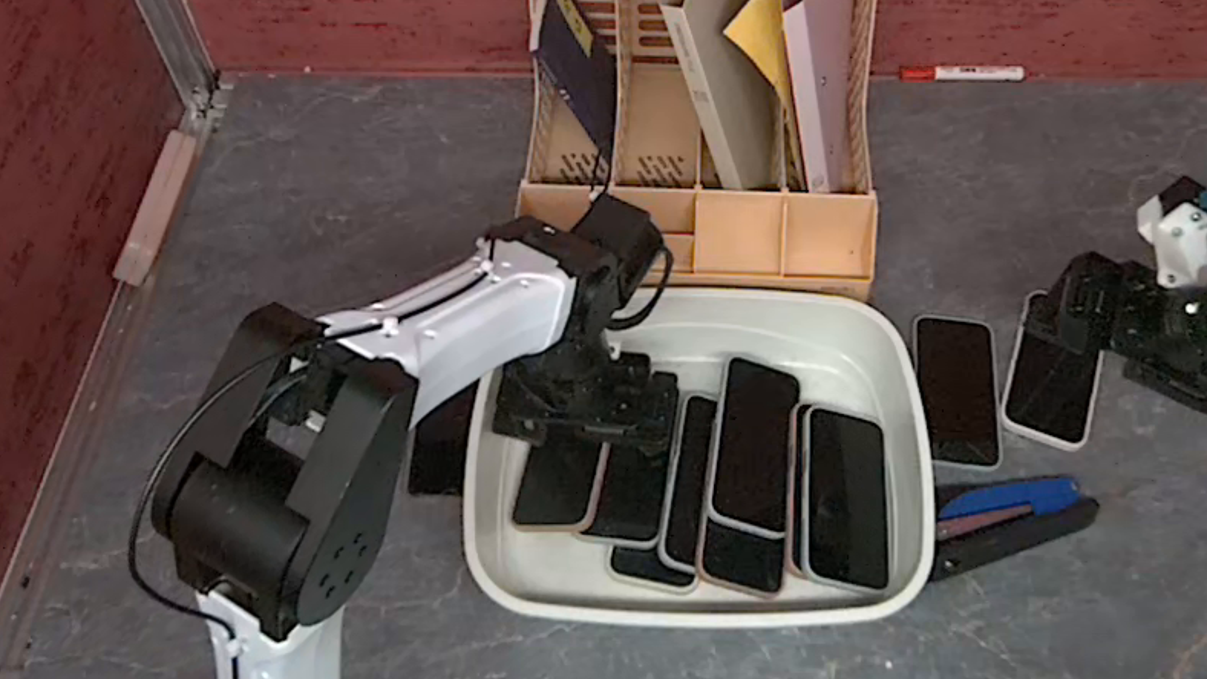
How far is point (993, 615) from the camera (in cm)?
87.4
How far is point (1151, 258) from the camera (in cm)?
76.1
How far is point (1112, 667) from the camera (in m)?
0.847
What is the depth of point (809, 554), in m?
0.857
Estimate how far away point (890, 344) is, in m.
0.940
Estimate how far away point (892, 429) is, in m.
0.946
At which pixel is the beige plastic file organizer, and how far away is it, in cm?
(708, 227), 104.3 cm
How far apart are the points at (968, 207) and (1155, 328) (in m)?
0.417
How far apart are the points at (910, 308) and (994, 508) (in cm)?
22.5
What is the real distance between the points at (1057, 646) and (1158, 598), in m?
0.095
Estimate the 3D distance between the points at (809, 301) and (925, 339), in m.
0.136
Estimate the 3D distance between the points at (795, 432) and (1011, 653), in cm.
23.3
